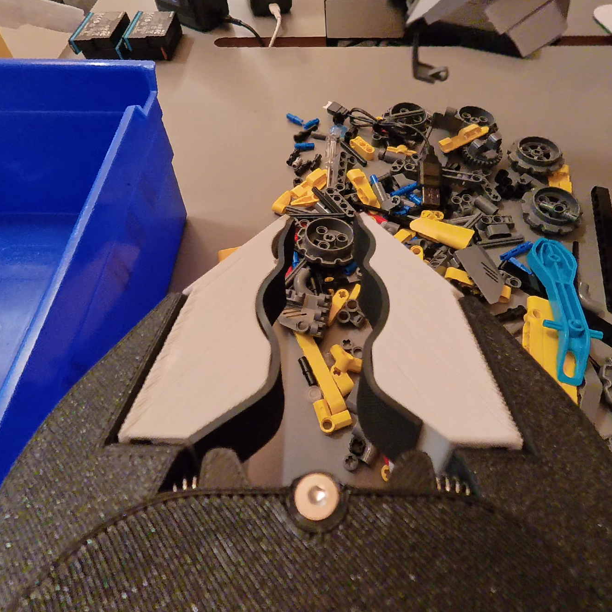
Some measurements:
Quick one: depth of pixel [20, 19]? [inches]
13.1in
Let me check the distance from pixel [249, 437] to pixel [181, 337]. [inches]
1.1in
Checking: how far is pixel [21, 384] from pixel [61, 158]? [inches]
6.8in
